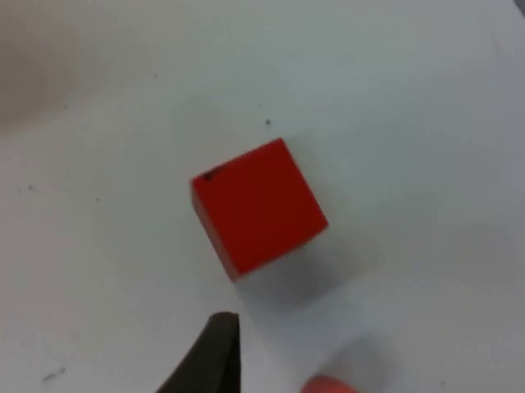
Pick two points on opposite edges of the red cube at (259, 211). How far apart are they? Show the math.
Actual size ≈ 5.0 cm
Edges: (233, 159), (281, 255)
Size in pixels = √((281 − 233)² + (255 − 159)²) = 107 px
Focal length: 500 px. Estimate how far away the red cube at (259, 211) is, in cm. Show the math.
Distance from the camera = focal length × actual size ÷ size in pixels = 500 × 5.0 ÷ 107 = 23.4 cm
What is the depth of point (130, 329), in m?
0.260
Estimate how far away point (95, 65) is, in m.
0.287
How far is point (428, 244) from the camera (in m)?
0.292
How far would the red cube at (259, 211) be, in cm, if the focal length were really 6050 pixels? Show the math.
Distance from the camera = focal length × actual size ÷ size in pixels = 6050 × 5.0 ÷ 107 = 282.7 cm
